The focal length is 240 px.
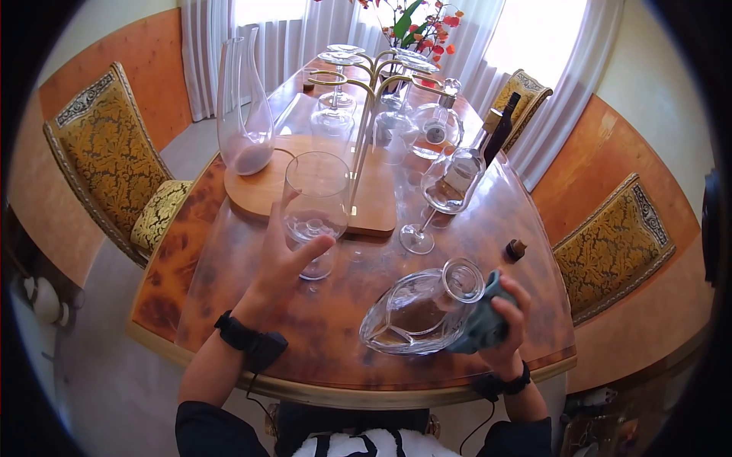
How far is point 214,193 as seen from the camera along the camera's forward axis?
0.46 m

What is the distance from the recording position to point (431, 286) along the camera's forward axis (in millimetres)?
246

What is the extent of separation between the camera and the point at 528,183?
78.78 inches

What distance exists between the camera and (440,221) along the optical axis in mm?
518

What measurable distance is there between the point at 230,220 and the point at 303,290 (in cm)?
24.3

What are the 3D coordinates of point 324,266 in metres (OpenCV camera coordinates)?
(-0.068, 0.069, 0.409)

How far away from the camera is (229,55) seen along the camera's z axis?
1.50 m

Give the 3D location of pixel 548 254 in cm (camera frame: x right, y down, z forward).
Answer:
(54.3, 7.7, 52.8)

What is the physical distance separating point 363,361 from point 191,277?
331 millimetres

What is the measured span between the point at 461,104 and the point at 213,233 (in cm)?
134.4

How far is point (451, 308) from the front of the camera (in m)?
0.23

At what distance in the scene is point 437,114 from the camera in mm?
570

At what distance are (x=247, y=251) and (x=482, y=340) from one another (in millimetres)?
412

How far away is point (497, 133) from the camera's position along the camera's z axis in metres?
0.59

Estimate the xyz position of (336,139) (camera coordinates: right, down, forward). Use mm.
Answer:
(-69, -225, 566)

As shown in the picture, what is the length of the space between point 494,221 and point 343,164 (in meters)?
0.42

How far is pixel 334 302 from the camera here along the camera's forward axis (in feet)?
1.23

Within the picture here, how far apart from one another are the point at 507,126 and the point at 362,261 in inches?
22.82
